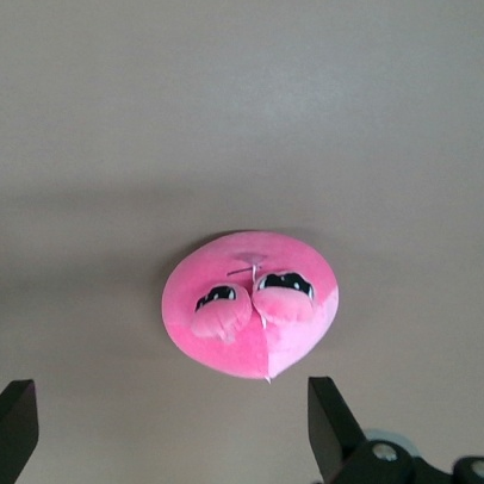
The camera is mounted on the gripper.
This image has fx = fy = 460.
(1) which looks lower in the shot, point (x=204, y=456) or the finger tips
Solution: Point (x=204, y=456) is lower in the shot.
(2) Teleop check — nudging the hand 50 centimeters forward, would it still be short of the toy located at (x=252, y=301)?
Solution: No.
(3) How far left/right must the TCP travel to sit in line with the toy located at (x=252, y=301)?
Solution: I need to move sideways to line up with the toy located at (x=252, y=301), and the move is 5.6 centimeters to the right.
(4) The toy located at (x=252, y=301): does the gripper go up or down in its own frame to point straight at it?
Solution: For pointing at the toy located at (x=252, y=301), the required vertical shift in the gripper frame is down.
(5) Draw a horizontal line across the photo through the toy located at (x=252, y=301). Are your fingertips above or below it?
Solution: The fingertips appear below the toy located at (x=252, y=301) in the photo.
